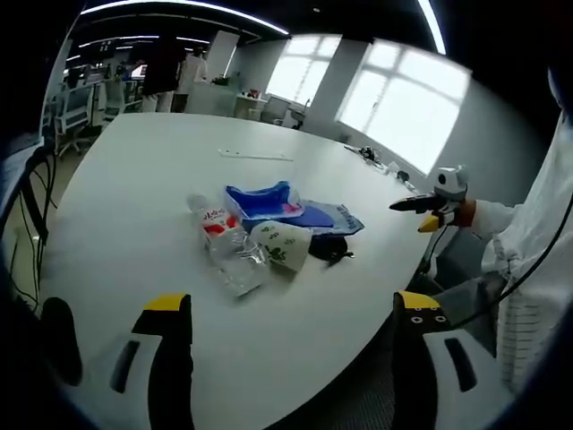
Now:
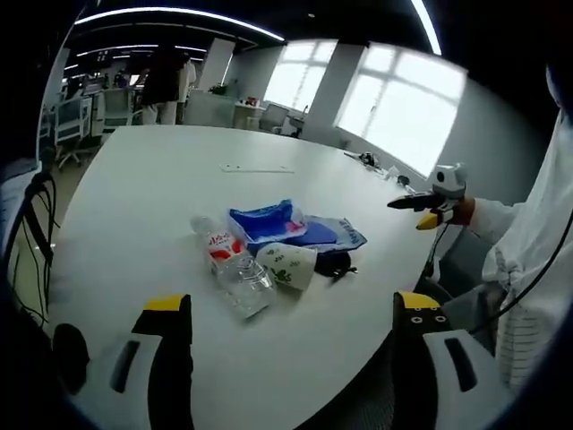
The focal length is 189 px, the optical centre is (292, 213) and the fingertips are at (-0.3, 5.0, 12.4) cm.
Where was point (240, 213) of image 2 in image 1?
[237, 190]
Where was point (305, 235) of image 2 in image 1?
[302, 216]
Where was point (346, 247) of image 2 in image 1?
[342, 232]
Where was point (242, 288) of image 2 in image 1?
[235, 264]
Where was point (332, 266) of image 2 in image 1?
[328, 249]
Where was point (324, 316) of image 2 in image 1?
[318, 299]
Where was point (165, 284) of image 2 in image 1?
[158, 262]
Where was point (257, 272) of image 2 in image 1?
[251, 248]
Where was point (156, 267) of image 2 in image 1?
[150, 244]
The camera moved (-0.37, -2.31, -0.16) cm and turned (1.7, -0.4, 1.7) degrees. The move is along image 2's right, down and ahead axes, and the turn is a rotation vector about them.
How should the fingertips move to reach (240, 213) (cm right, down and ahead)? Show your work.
Match in image 1: (237, 190)
Lens distortion: small
With the camera's turn undone = (237, 190) rotated by (-1.7, 0.4, -1.7) degrees = (238, 197)
Disparity in y = 197 − 213 = -16 px
Pixels from centre = 197 − 213 = -16 px
Depth = (focal length × move down − pixels from centre × move ahead) / disparity = (189 × (-2.31) − (-16) × (-0.16)) / (-16) = (-436.59 − 2.56) / (-16) = -439.15 / (-16) = 27.4 cm
Right of the camera = (x − centre x) × depth / focal length = (240 − 292) × 27.4 / 189 = -7.5 cm
Down from the camera = (y − centre y) × depth / focal length = (213 − 213) × 27.4 / 189 = 0.0 cm
Offset = (right, down, depth) − fingertips = (-7.5, 0.0, 27.4) − (-0.3, 5.0, 12.4) = (-7.2, -5.0, 15.0) cm
Would closing now pinch that exact spot? no
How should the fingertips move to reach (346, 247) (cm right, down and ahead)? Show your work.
Match in image 1: (342, 232)
Lens distortion: too large to triangulate
Depth by eye ≈ 36.3 cm
Right of the camera ≈ 10.7 cm
Down from the camera ≈ 6.8 cm
Offset = (right, down, depth) − fingertips = (10.7, 6.8, 36.3) − (-0.3, 5.0, 12.4) = (11.0, 1.8, 23.9) cm
Would closing now pinch that exact spot? no
